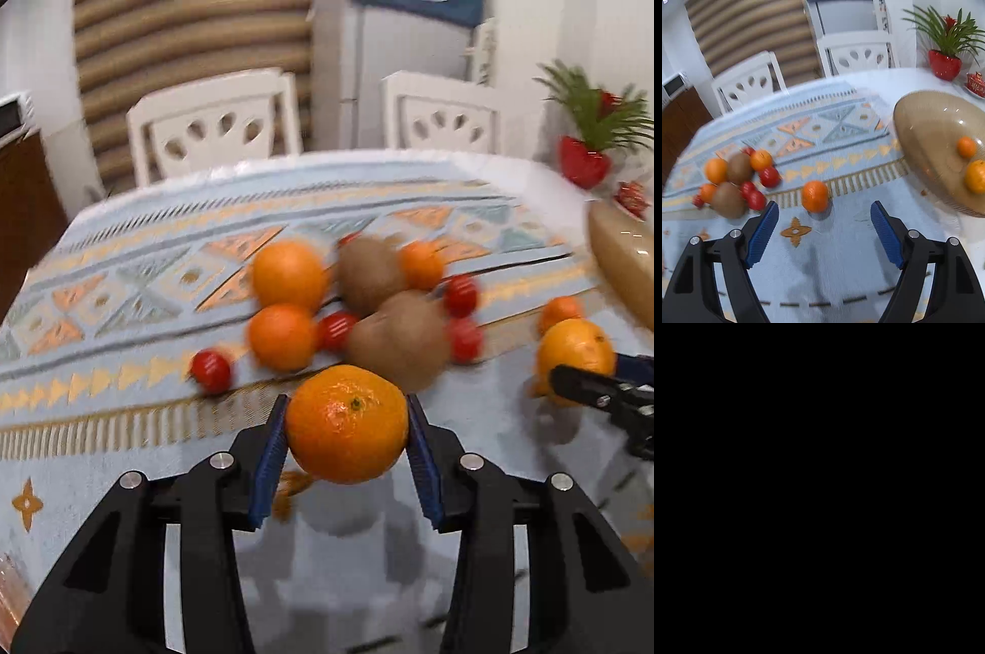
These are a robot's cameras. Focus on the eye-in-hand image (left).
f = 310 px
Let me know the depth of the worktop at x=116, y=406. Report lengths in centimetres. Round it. 17cm
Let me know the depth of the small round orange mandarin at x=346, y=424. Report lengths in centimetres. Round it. 9cm
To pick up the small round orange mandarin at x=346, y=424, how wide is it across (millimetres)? 41mm
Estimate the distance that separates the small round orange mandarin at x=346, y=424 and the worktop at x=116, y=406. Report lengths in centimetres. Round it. 18cm
